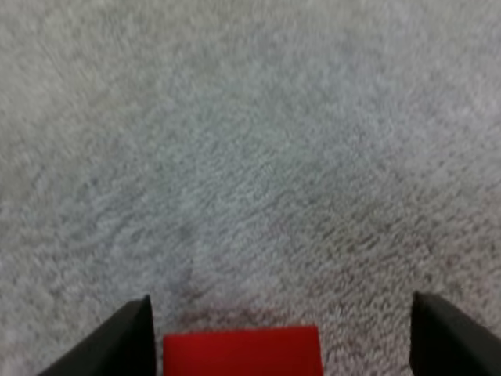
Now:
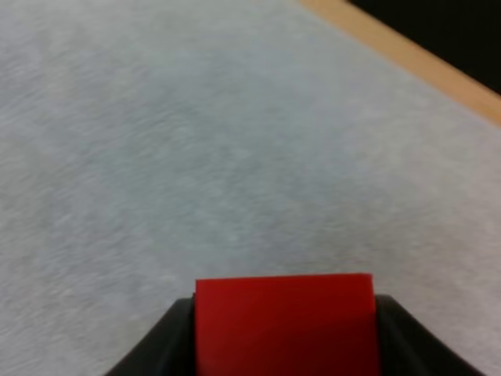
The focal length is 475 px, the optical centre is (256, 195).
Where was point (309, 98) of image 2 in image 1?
out of view
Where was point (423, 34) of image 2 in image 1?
out of view
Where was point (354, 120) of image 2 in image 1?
out of view
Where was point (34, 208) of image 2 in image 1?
[420, 79]
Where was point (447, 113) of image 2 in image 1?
out of view
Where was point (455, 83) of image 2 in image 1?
out of view
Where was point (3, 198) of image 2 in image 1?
[379, 50]
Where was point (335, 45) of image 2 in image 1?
out of view
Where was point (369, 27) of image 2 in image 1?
out of view
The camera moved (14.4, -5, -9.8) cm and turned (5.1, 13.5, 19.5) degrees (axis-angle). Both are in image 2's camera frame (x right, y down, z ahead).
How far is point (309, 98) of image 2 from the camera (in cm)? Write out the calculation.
Same point in image 1: out of view, so can't triangulate
Estimated depth ≈ 37.7 cm
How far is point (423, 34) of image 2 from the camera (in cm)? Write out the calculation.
Same point in image 1: out of view, so can't triangulate
Estimated depth ≈ 43.4 cm
